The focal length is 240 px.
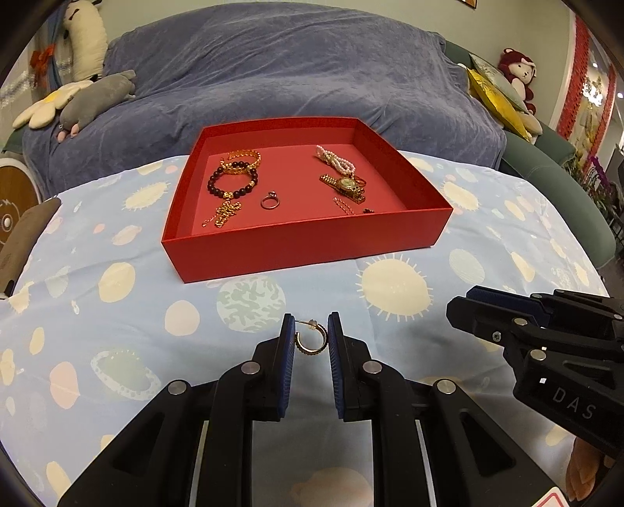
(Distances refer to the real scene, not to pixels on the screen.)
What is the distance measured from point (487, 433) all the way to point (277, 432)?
117 mm

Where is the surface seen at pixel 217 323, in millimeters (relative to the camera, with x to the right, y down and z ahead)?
(-69, 44, 160)

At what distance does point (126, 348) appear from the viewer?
0.441 feet

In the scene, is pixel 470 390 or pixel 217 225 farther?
pixel 217 225

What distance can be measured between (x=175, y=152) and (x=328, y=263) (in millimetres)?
734

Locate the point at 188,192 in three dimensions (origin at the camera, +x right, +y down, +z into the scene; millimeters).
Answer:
(-126, -71, 214)

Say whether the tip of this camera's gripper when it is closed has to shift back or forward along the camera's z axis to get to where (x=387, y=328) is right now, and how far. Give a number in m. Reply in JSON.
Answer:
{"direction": "forward", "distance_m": 0.039}

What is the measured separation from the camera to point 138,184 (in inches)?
10.53

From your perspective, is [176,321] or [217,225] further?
[217,225]

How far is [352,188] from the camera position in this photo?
25.7 cm

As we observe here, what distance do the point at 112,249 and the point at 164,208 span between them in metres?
0.080

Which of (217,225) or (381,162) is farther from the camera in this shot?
(381,162)

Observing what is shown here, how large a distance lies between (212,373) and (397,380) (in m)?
0.120

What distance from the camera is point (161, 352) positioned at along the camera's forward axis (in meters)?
0.139

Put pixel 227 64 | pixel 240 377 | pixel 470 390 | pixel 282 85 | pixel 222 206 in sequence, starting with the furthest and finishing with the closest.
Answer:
pixel 227 64, pixel 282 85, pixel 222 206, pixel 470 390, pixel 240 377

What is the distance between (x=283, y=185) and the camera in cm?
27.4

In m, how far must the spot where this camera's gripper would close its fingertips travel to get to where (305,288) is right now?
0.058

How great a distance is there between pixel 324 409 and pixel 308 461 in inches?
1.42

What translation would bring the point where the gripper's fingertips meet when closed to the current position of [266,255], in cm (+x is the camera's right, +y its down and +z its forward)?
(-3.4, -4.0, 4.8)

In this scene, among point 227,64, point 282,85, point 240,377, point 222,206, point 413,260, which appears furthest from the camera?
point 227,64

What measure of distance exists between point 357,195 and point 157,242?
8.52 inches

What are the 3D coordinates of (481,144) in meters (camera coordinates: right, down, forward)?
(0.745, -0.523, 0.787)

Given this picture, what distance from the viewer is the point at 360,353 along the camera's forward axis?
0.089 m

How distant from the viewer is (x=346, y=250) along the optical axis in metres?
0.197

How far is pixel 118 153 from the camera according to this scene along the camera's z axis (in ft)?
1.863

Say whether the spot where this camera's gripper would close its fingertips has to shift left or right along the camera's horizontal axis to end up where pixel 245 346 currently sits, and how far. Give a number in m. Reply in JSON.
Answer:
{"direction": "left", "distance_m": 0.046}

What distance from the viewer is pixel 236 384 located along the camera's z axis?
0.068m
